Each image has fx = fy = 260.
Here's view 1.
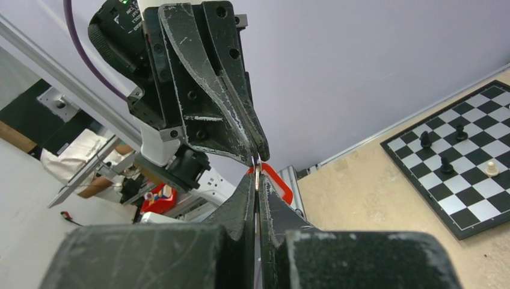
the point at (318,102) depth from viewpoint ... 77.5 cm
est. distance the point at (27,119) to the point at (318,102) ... 102.5 cm
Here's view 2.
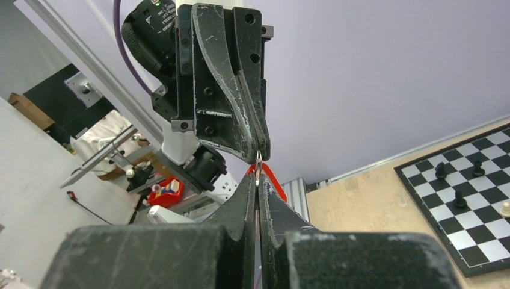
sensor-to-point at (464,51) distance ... 65.6 cm
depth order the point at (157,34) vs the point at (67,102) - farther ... The point at (67,102)
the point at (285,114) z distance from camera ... 79.4 cm
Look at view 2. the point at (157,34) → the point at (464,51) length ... 75.2 cm
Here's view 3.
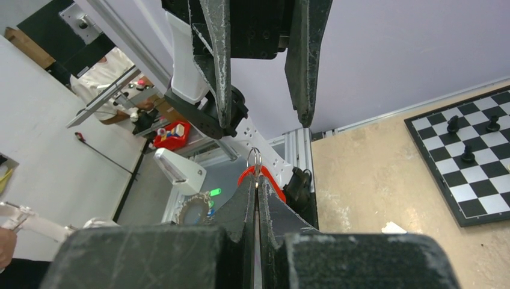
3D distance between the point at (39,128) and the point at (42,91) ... 35.4 cm
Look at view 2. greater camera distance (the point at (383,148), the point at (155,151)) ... The point at (155,151)
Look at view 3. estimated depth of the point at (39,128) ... 215.5 cm
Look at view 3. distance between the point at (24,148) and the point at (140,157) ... 112.2 cm
